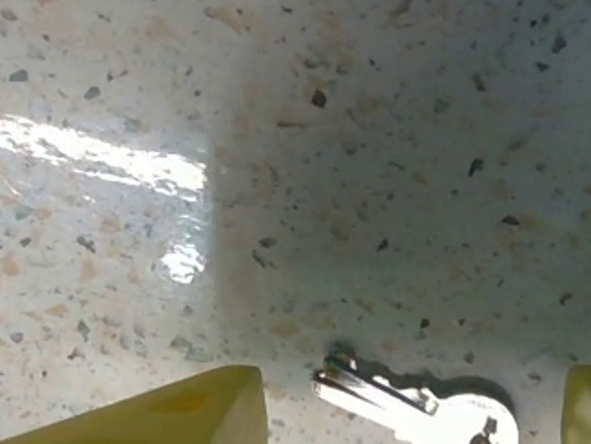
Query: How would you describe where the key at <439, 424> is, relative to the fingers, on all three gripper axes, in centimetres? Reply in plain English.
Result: Roughly 0.4 centimeters to the right, 1.4 centimeters down and 0.8 centimeters forward.
